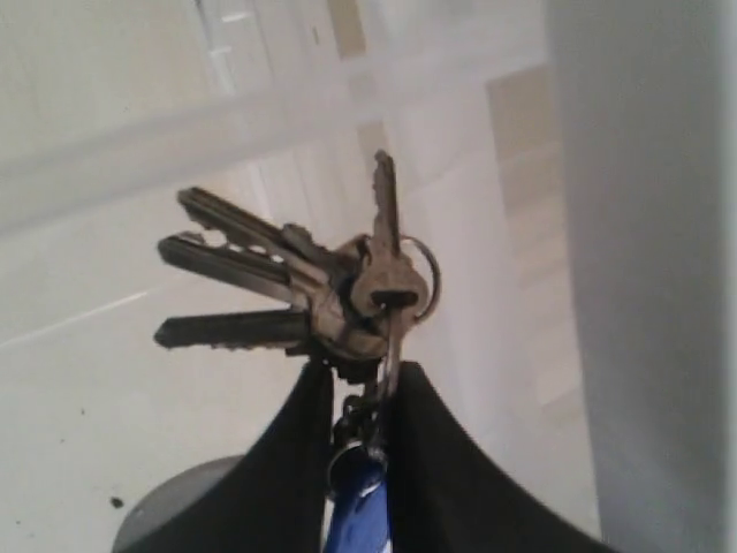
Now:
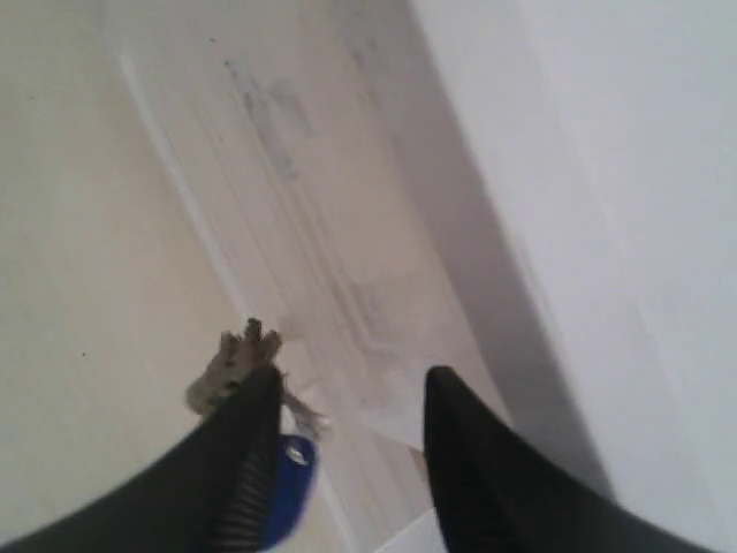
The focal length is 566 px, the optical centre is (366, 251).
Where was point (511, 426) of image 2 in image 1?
on the gripper
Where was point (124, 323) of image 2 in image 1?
out of view
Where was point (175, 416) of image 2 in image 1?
[89, 71]
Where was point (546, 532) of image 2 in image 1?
on the gripper
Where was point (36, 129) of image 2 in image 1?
out of view
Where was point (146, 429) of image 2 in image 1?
[51, 74]
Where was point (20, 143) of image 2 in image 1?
out of view
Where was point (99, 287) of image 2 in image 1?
out of view
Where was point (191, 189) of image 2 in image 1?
out of view
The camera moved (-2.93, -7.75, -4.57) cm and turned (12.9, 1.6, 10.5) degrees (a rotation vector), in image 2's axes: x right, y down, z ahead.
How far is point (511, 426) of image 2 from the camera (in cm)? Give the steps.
In image 1: it moves with the camera, so can't triangulate
Depth by eye ≈ 9.5 cm
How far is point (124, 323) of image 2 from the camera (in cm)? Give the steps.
In image 1: out of view, so can't triangulate
Depth by eye ≈ 26.8 cm
